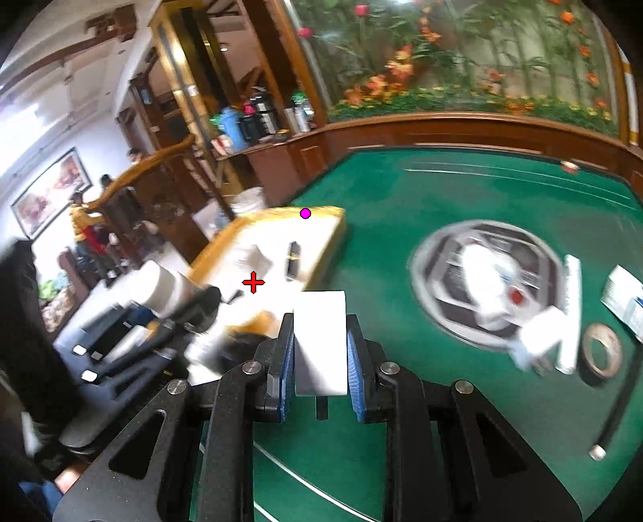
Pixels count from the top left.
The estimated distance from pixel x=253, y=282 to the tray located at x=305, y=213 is 13 cm.
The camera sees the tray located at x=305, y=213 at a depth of 37 cm.
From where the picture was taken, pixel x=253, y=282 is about 33 cm away.
